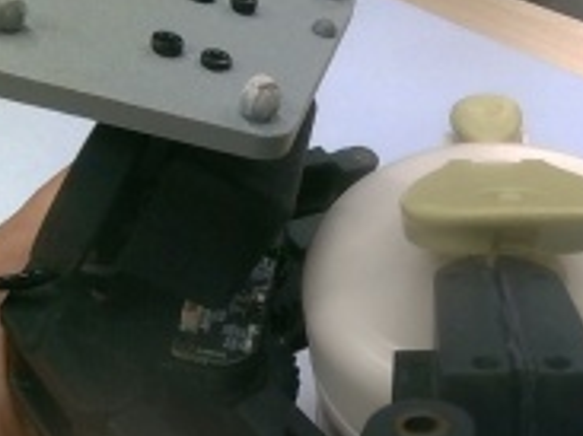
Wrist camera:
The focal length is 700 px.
- larger camera distance the small yellow knob or the spot at (568,399): the small yellow knob
- depth reading for the spot at (183,14): 110 mm
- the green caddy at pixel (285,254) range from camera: not found
- pale yellow handle pixel: (514,205)
